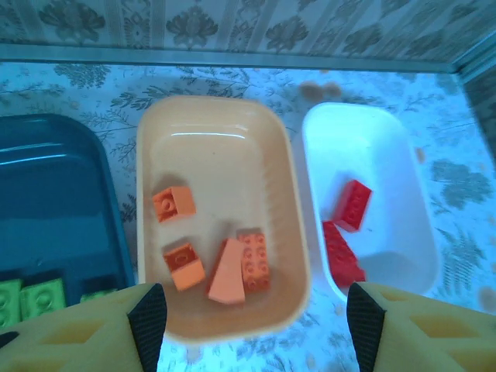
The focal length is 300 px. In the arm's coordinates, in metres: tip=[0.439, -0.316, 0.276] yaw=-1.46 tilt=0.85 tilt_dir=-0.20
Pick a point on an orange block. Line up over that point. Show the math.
Orange block: pixel (184, 265)
Going straight down, the gripper lands at: (179, 295)
Offset right in the image ~ 0.001 m
Offset up in the image ~ 0.028 m
Image right, in the arm's axes = (cos(yaw), sin(yaw)) = (cos(-1.46), sin(-1.46)) = (0.111, -0.994)
Image up, in the arm's axes = (-sin(yaw), cos(yaw)) = (0.994, 0.111)
Move = offset right * image right + offset up * image up = 0.001 * (0.111, -0.994) + 0.028 * (0.994, 0.111) = (0.028, 0.002) m
Goal = tip + move = (0.439, -0.316) + (0.028, 0.002) = (0.467, -0.314) m
Length of the move = sqrt(0.028**2 + 0.002**2) = 0.028 m
Lined up before the move (within 0.02 m)? 0.028 >= 0.02, so no
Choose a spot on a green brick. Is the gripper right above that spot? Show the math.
Green brick: pixel (40, 298)
Going straight down, the gripper lands at: (179, 295)
Offset right in the image ~ -0.125 m
Offset up in the image ~ -0.002 m
Image right, in the arm's axes = (cos(yaw), sin(yaw)) = (cos(-1.46), sin(-1.46)) = (0.111, -0.994)
Image up, in the arm's axes = (-sin(yaw), cos(yaw)) = (0.994, 0.111)
Move = offset right * image right + offset up * image up = -0.125 * (0.111, -0.994) + (-0.002) * (0.994, 0.111) = (-0.016, 0.124) m
Goal = tip + move = (0.439, -0.316) + (-0.016, 0.124) = (0.423, -0.192) m
Length of the move = sqrt((-0.016)**2 + 0.124**2) = 0.125 m
Lined up (within 0.02 m)? 0.125 >= 0.02, so no
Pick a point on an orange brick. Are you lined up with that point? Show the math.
Orange brick: pixel (253, 261)
Going straight down, the gripper lands at: (179, 295)
Offset right in the image ~ 0.080 m
Offset up in the image ~ 0.035 m
Image right, in the arm's axes = (cos(yaw), sin(yaw)) = (cos(-1.46), sin(-1.46)) = (0.111, -0.994)
Image up, in the arm's axes = (-sin(yaw), cos(yaw)) = (0.994, 0.111)
Move = offset right * image right + offset up * image up = 0.080 * (0.111, -0.994) + 0.035 * (0.994, 0.111) = (0.044, -0.076) m
Goal = tip + move = (0.439, -0.316) + (0.044, -0.076) = (0.483, -0.392) m
Length of the move = sqrt(0.044**2 + (-0.076)**2) = 0.088 m
Lined up (within 0.02 m)? 0.088 >= 0.02, so no
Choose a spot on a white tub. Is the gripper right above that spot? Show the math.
White tub: pixel (345, 142)
Going straight down, the gripper lands at: (179, 295)
Offset right in the image ~ 0.224 m
Offset up in the image ~ 0.207 m
Image right, in the arm's axes = (cos(yaw), sin(yaw)) = (cos(-1.46), sin(-1.46)) = (0.111, -0.994)
Image up, in the arm's axes = (-sin(yaw), cos(yaw)) = (0.994, 0.111)
Move = offset right * image right + offset up * image up = 0.224 * (0.111, -0.994) + 0.207 * (0.994, 0.111) = (0.231, -0.200) m
Goal = tip + move = (0.439, -0.316) + (0.231, -0.200) = (0.670, -0.516) m
Length of the move = sqrt(0.231**2 + (-0.200)**2) = 0.306 m
Lined up (within 0.02 m)? 0.306 >= 0.02, so no
